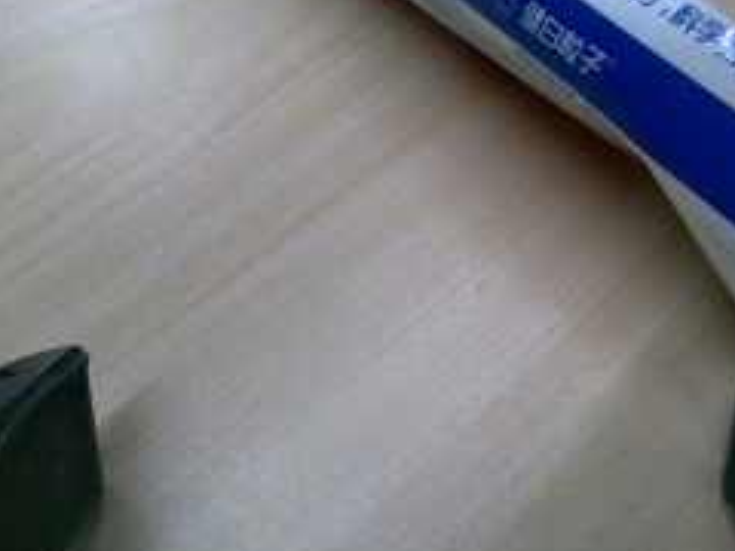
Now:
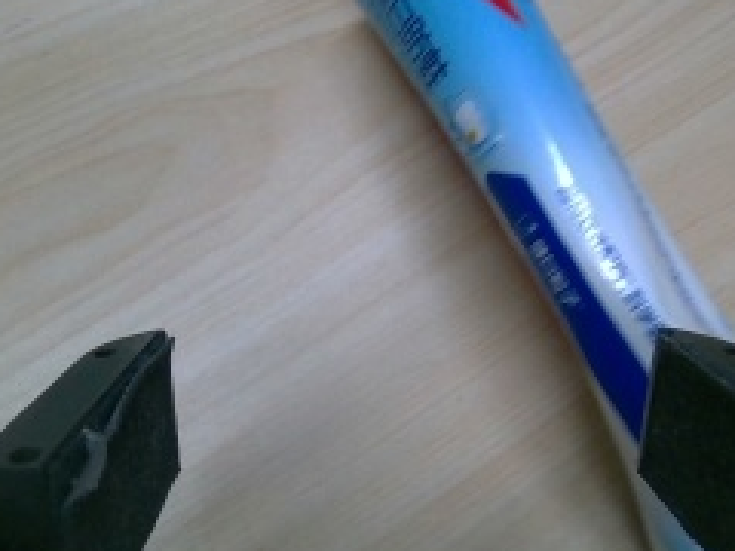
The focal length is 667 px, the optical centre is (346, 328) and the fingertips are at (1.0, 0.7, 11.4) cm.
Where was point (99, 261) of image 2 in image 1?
out of view
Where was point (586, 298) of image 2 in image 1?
[619, 49]
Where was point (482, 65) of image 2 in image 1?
out of view
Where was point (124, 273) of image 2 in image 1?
[14, 210]
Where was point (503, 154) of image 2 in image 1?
out of view
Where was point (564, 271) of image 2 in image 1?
[575, 28]
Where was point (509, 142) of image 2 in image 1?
out of view
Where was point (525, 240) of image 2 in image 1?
[508, 19]
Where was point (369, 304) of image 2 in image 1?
[335, 196]
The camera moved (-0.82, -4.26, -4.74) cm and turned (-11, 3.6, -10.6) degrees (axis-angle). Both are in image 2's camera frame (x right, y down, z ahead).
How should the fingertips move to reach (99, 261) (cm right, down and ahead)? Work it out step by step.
Same point in image 1: out of view, so can't triangulate
Depth by eye ~ 15.8 cm
Right of the camera = (x - centre x) * depth / focal length = (99 - 346) * 15.8 / 667 = -5.9 cm
Down from the camera = (y - centre y) * depth / focal length = (261 - 328) * 15.8 / 667 = -1.6 cm
Offset = (right, down, depth) - fingertips = (-5.9, -1.6, 15.8) - (1.0, 0.7, 11.4) = (-6.9, -2.3, 4.4) cm
Between the fingers? no
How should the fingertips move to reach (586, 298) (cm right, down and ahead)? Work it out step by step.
Same point in image 1: (619, 49)
Lens distortion: small
With the camera's turn undone = (619, 49) rotated by (11, -3.6, 10.6) degrees = (657, -47)
Parallax in y = -47 - 298 = -345 px
Pixels from centre = -47 - 328 = -375 px
Depth = (focal length * move down - pixels from centre * move ahead) / parallax = (667 * (-4.26) - (-375) * (-4.74)) / (-345) = (-2841.42 - 1777.5) / (-345) = -4618.92 / (-345) = 13.4 cm
Right of the camera = (x - centre x) * depth / focal length = (586 - 346) * 13.4 / 667 = 4.8 cm
Down from the camera = (y - centre y) * depth / focal length = (298 - 328) * 13.4 / 667 = -0.6 cm
Offset = (right, down, depth) - fingertips = (4.8, -0.6, 13.4) - (1.0, 0.7, 11.4) = (3.8, -1.3, 2.0) cm
Between the fingers? no
